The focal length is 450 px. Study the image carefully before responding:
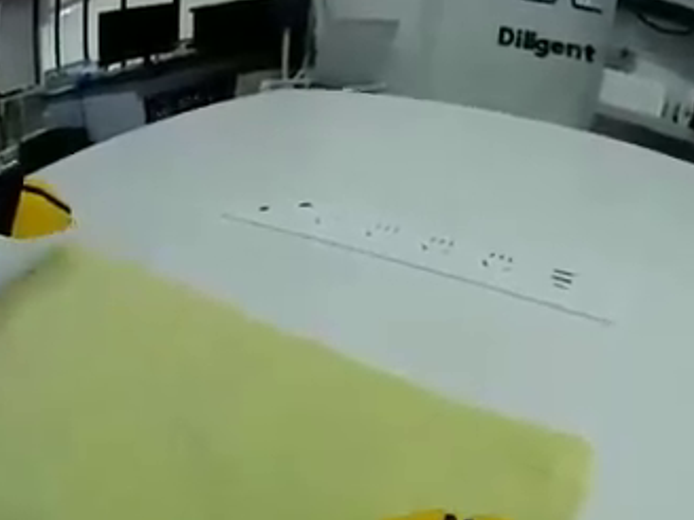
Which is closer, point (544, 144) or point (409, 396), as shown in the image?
point (409, 396)

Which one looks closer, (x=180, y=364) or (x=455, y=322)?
(x=180, y=364)

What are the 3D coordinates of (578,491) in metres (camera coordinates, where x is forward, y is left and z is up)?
(0.126, -0.079, -0.081)

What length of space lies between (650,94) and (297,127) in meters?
1.52

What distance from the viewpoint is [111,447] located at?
0.15 meters

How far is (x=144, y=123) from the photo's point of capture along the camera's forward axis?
1.88 metres

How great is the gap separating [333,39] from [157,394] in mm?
2269

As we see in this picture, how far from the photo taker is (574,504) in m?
0.12

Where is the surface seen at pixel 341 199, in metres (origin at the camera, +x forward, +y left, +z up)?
(0.366, 0.005, 0.049)

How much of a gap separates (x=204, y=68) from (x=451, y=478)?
234.0cm

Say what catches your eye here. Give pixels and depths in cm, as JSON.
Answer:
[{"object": "garment", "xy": [202, 459], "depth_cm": 14.4}]

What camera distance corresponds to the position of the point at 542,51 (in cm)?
201.0

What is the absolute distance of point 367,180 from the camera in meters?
0.41

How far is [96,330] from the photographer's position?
21.3 centimetres

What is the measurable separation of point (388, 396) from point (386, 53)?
207.2 centimetres

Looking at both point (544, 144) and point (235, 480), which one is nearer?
point (235, 480)

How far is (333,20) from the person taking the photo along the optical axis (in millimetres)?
2090

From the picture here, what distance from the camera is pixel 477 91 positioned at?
2282 mm
